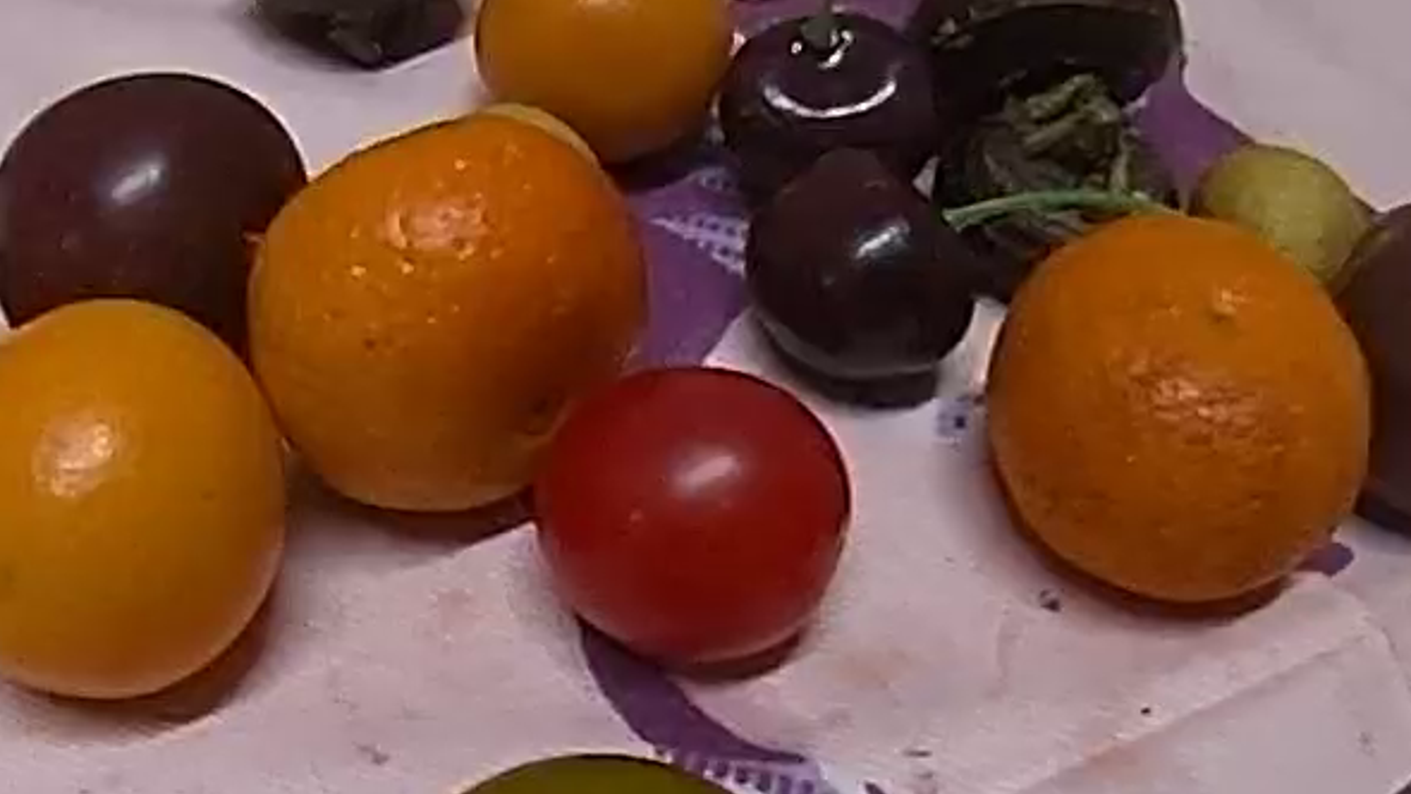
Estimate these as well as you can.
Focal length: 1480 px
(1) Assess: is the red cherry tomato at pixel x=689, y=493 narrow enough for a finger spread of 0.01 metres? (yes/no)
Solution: no
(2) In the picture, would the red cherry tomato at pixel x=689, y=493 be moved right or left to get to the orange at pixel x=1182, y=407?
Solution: right
